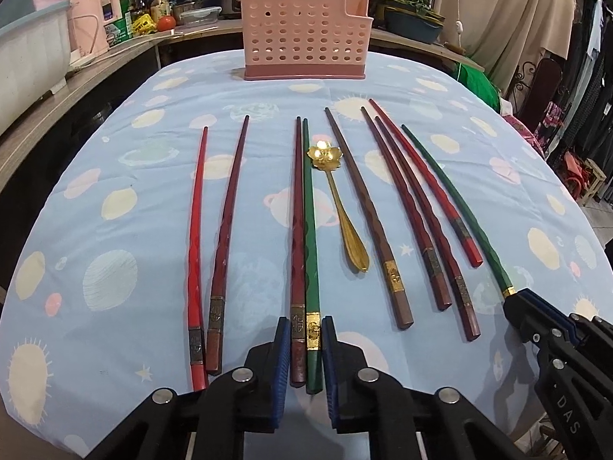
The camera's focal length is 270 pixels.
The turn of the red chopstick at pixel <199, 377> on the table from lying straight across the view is 80 degrees.
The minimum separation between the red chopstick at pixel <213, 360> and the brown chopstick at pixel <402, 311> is 2.3 in.
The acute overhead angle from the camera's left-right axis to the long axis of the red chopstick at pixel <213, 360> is 89 degrees.
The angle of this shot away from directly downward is 39 degrees.
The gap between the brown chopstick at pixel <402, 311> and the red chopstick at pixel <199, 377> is 3.6 in.
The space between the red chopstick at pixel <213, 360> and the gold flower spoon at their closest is 1.9 in.
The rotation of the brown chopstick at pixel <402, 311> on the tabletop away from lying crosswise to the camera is 77 degrees.
